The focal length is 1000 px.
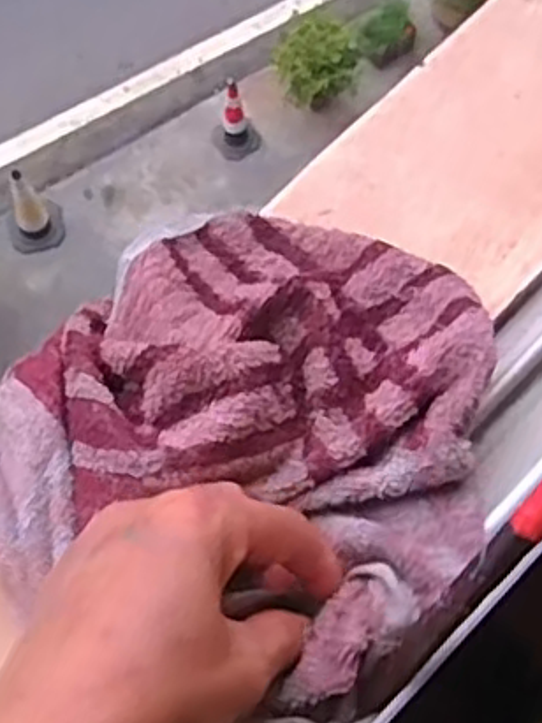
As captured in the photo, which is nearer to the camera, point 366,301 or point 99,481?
point 99,481

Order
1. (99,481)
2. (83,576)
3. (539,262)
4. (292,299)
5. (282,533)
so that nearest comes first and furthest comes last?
(83,576) → (282,533) → (99,481) → (292,299) → (539,262)

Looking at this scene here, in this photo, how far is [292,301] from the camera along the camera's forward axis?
0.37 meters

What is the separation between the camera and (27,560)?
327mm

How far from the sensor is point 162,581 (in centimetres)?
25.9

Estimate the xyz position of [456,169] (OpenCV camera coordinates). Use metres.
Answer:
(0.077, -0.079, 0.425)

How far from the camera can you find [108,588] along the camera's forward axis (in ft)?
0.85

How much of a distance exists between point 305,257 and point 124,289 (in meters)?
0.07

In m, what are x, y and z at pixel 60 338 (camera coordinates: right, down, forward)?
(-0.079, -0.008, 0.376)

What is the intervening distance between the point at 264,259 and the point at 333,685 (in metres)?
0.17

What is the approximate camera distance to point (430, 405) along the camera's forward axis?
34.8cm

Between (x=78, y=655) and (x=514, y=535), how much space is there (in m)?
0.13

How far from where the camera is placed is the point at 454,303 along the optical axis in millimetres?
369

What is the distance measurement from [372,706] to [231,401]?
0.11m

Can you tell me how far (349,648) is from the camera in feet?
1.01

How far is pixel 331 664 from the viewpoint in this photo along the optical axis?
0.31 metres

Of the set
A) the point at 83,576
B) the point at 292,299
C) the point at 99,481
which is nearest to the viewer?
the point at 83,576

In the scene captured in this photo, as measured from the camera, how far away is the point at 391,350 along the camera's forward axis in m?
0.37

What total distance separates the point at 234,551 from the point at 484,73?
259mm

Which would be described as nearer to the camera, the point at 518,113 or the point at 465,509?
the point at 465,509

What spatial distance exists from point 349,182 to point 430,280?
65 mm

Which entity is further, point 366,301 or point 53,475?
point 366,301

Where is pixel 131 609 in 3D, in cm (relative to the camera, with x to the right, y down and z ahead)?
(-3.6, 6.4, 25.2)
